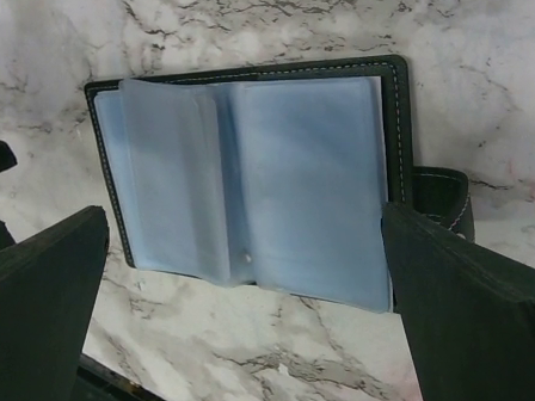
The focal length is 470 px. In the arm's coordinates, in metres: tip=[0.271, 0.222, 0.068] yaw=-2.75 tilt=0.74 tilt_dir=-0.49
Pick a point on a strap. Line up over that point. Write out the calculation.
Strap: pixel (441, 190)
Where the gripper would land: (301, 173)
Error right in the image ~ 0.051 m
Error up in the image ~ 0.000 m
Image right, in the arm's axes = (cos(yaw), sin(yaw)) = (cos(-2.75), sin(-2.75)) = (-0.924, -0.382)
Image up, in the arm's axes = (-sin(yaw), cos(yaw)) = (0.382, -0.924)
Move = error right * image right + error up * image up = 0.051 * (-0.924, -0.382) + 0.000 * (0.382, -0.924) = (-0.047, -0.019) m
Goal = tip + move = (0.271, 0.222) + (-0.047, -0.019) = (0.224, 0.203) m
Distance to move = sqrt((-0.047)**2 + (-0.019)**2) = 0.051 m
Already lined up (within 0.02 m)? 0.051 >= 0.02, so no
